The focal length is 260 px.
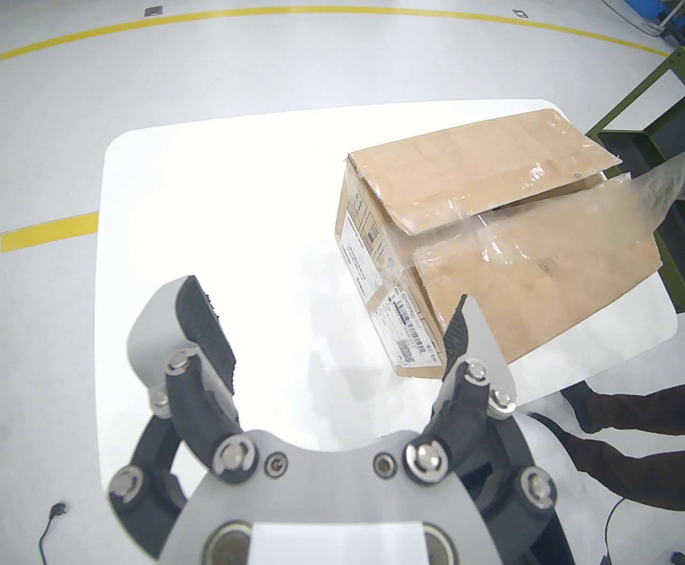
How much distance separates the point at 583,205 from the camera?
25.8 cm

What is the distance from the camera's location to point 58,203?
1012 mm

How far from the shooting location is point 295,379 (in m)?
0.333

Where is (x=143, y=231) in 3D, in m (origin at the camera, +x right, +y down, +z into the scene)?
(-0.290, -0.083, 0.380)

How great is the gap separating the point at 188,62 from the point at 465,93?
1691 millimetres

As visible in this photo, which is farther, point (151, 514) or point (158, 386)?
point (158, 386)

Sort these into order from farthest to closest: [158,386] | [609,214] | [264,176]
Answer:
[264,176], [609,214], [158,386]

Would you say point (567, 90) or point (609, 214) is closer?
point (609, 214)

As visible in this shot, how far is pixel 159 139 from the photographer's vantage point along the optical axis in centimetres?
43.8

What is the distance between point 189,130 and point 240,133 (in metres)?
0.092

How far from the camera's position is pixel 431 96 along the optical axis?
149.9 cm

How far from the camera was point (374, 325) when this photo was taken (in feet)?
1.169

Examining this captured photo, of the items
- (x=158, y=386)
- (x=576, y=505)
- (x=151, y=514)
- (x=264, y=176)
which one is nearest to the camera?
(x=151, y=514)

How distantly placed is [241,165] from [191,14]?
2084 mm

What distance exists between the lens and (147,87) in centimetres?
127.8

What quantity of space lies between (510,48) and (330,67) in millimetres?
1556

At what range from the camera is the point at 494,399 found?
7.9 centimetres

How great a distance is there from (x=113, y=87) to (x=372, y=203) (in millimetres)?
1880

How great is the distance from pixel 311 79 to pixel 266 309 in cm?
162.4

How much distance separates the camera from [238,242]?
39.0 cm

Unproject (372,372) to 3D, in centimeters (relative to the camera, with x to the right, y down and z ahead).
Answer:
(5.4, 11.8, 34.4)

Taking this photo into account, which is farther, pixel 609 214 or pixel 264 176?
pixel 264 176

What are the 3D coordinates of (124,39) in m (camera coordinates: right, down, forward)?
(-1.280, -1.522, 1.392)
